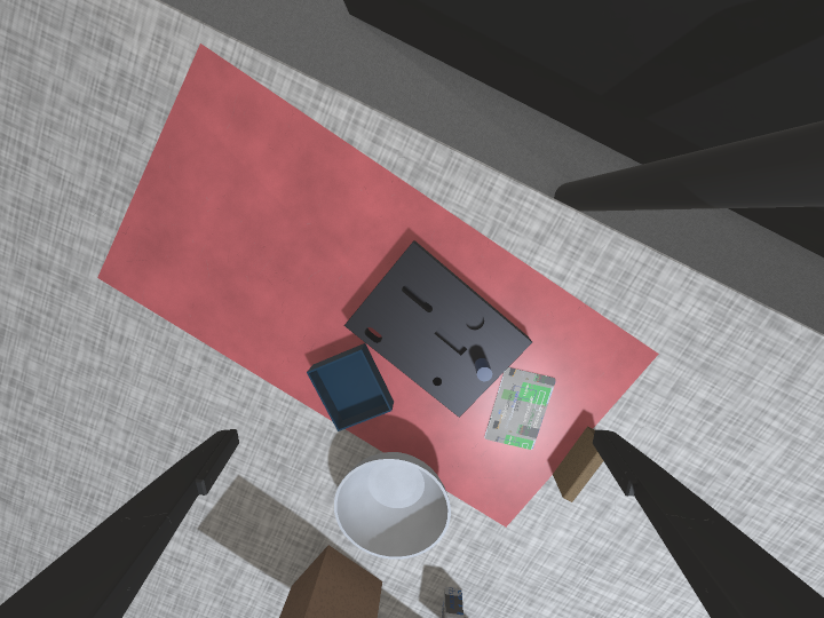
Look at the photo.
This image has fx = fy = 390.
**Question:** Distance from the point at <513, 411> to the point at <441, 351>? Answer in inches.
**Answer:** 4.2

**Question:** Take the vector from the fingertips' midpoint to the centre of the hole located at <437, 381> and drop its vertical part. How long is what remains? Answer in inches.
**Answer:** 3.9

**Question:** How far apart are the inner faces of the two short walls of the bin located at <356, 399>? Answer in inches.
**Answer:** 2.7

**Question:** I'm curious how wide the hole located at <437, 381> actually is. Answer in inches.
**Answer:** 0.4

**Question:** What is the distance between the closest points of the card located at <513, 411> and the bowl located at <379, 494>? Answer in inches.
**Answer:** 2.5

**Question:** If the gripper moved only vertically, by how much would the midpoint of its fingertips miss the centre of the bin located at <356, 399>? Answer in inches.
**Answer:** 5.4

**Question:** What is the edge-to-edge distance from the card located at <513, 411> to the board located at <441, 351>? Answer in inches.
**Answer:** 0.2

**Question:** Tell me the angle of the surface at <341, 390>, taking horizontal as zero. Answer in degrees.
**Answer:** 0

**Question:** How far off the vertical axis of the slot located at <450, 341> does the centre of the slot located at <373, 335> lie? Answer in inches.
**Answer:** 3.0

